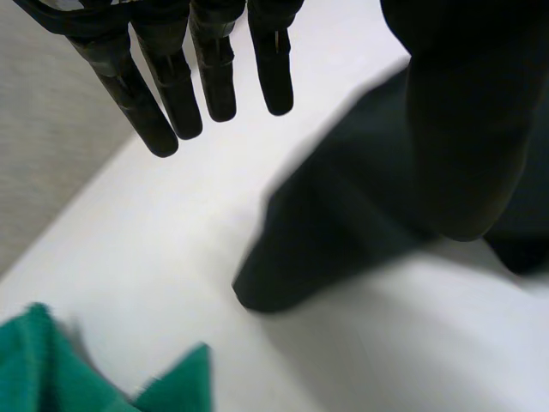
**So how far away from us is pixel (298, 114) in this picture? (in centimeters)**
about 41.2 centimeters

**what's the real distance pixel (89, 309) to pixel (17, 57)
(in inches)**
about 16.6 inches

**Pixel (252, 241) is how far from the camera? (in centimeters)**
about 32.6 centimeters

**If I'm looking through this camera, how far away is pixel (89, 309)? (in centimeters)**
about 39.6 centimeters

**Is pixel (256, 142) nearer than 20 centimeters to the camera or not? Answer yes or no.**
no

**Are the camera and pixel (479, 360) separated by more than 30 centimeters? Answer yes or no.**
no

